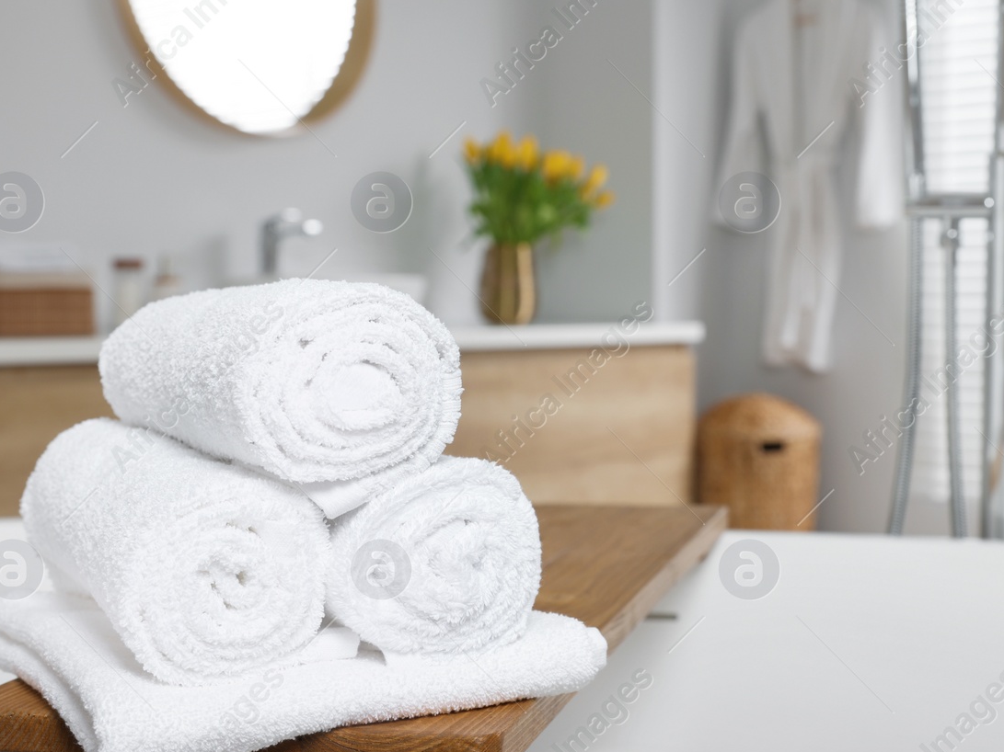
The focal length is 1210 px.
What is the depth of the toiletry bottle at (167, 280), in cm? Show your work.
Endpoints: (166, 254), (155, 301)
Actual size ≈ 8.1 cm
Apparent size = sqrt((166 - 155)^2 + (301 - 254)^2) = 48 px
Distance from the camera = focal length * actual size / apparent size = 1210 * 8.1 / 48 = 204.2 cm
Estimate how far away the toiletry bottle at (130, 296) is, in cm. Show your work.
Endpoints: (120, 257), (120, 324)
Actual size ≈ 11.3 cm
Apparent size = 324 - 257 = 67 px
Distance from the camera = focal length * actual size / apparent size = 1210 * 11.3 / 67 = 204.1 cm
